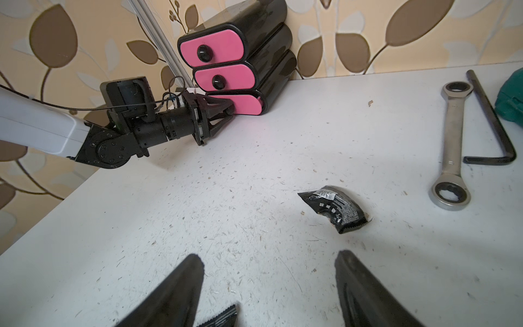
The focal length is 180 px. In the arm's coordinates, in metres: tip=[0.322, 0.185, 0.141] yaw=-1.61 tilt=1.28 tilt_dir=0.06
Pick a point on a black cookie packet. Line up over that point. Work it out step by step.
Black cookie packet: pixel (331, 203)
Spot straight below the gripper: (308, 314)
Error right in the picture ≈ 0.047 m
Error up in the picture ≈ 0.094 m
Picture right, in the arm's axes = (cos(yaw), sin(yaw)) = (cos(-1.61), sin(-1.61)) = (-0.039, -0.999)
Picture up, in the arm's axes = (-sin(yaw), cos(yaw)) = (0.999, -0.039)
Move = error right × picture right + error up × picture up = 0.047 × (-0.039, -0.999) + 0.094 × (0.999, -0.039) = (0.092, -0.051) m
New position = tip + move = (0.322, 0.185) + (0.092, -0.051) = (0.414, 0.134) m
Length of the move = √(0.092² + (-0.051)²) = 0.105 m
Lined up to begin with (within 0.02 m)? 0.105 ≥ 0.02, so no
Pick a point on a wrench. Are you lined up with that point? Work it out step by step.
Wrench: pixel (456, 91)
Spot straight below the gripper: (308, 314)
Error right in the picture ≈ 0.286 m
Error up in the picture ≈ 0.260 m
Picture right, in the arm's axes = (cos(yaw), sin(yaw)) = (cos(-1.61), sin(-1.61)) = (-0.039, -0.999)
Picture up, in the arm's axes = (-sin(yaw), cos(yaw)) = (0.999, -0.039)
Move = error right × picture right + error up × picture up = 0.286 × (-0.039, -0.999) + 0.260 × (0.999, -0.039) = (0.249, -0.296) m
New position = tip + move = (0.322, 0.185) + (0.249, -0.296) = (0.571, -0.111) m
Length of the move = √(0.249² + (-0.296)²) = 0.387 m
Lined up (within 0.02 m)? 0.387 ≥ 0.02, so no
